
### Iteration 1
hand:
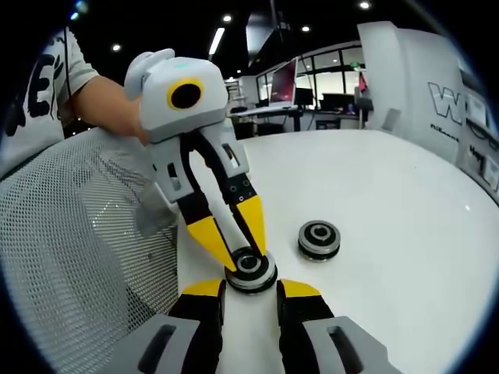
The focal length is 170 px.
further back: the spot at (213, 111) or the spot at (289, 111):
spot at (289, 111)

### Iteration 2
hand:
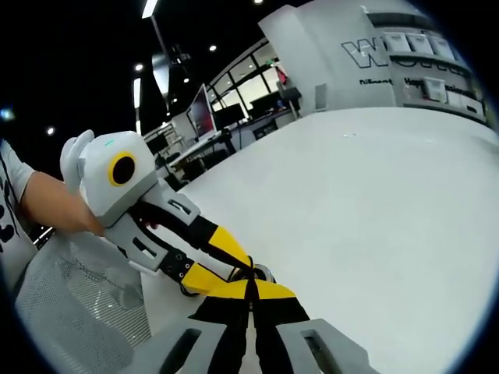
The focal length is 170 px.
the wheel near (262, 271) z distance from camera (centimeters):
13.3
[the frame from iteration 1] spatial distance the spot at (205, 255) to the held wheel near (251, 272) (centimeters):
6.4
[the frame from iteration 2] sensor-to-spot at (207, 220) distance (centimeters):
14.2
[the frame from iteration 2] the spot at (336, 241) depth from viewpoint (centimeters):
14.9
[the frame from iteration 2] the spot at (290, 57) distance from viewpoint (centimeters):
165.6
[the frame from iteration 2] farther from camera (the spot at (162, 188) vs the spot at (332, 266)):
spot at (162, 188)
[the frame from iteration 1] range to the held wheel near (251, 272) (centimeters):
11.8
